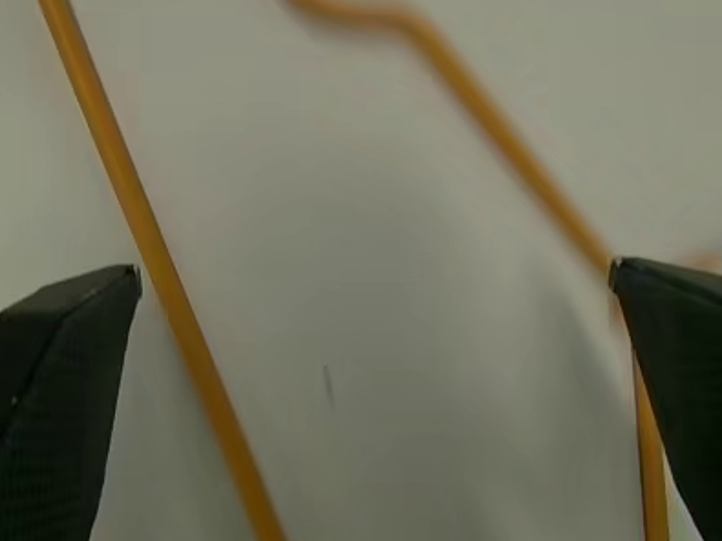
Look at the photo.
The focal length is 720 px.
Pixel (392, 521) is at a depth of 11.8 cm.
Pixel (371, 136) lies at roughly 12.7 cm from the camera.
The depth at pixel (518, 340) is 13.2 cm.
For pixel (459, 406) versus pixel (642, 344), closer to the camera is pixel (642, 344).
